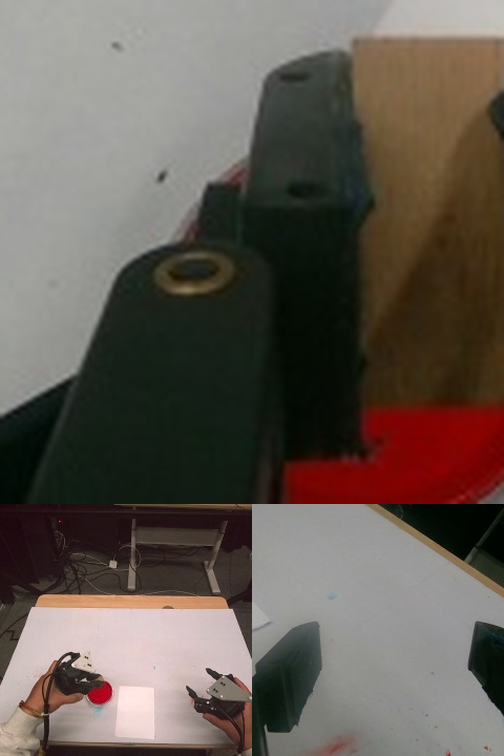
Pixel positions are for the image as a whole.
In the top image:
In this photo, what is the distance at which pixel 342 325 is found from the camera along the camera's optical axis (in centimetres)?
8.5

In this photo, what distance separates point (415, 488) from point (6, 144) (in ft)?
0.37

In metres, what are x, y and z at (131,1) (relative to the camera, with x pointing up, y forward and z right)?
(0.056, 0.210, -0.026)

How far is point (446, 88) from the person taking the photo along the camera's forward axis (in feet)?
0.32

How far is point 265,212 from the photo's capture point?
0.08 metres

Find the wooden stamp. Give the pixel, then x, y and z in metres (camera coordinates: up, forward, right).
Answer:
(432, 195), at (0.006, 0.100, 0.020)

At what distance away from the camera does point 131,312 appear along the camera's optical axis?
0.07m

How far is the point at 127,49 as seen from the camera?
0.21 metres

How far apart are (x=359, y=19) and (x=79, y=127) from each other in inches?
2.55

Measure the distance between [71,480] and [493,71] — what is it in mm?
62

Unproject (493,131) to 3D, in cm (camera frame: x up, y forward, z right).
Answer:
(1.3, 9.9, 2.6)

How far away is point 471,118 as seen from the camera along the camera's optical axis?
0.324ft

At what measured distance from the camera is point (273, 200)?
0.274ft

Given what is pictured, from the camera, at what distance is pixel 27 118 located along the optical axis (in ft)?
0.68

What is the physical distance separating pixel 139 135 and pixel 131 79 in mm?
13
